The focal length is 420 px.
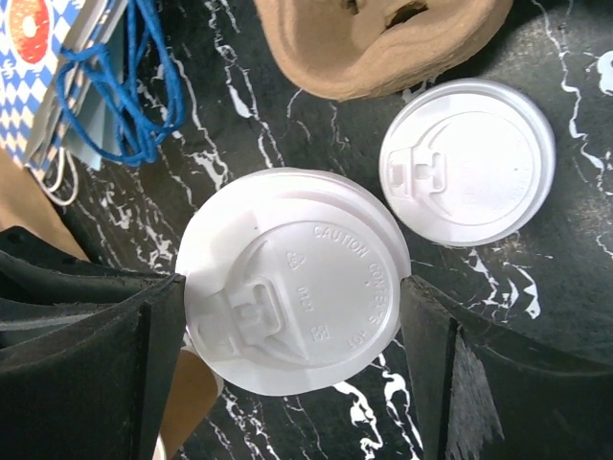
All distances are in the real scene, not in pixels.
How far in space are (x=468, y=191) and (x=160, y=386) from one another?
0.169 meters

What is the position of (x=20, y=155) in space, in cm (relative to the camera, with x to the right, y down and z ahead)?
(-21.2, -5.5, 31.1)

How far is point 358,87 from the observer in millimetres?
180

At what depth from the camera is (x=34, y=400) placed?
6.4cm

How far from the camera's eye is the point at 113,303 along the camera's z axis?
0.203 meters

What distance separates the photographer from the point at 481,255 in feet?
0.836

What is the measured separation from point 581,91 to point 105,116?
331 mm

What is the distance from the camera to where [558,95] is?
213 millimetres

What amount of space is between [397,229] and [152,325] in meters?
0.085

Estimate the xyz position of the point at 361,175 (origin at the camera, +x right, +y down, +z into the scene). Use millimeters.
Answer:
(37, -36, 278)

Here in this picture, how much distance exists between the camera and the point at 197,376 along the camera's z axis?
1.239ft

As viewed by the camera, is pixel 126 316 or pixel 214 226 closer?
pixel 126 316

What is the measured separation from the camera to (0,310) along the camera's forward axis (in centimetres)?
18.0

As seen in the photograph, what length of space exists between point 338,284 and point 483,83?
133 millimetres

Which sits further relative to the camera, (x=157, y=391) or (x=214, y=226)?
(x=214, y=226)

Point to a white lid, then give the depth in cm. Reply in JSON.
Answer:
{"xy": [310, 249], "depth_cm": 13.9}

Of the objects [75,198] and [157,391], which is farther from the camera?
[75,198]

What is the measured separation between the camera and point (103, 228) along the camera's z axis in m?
0.425
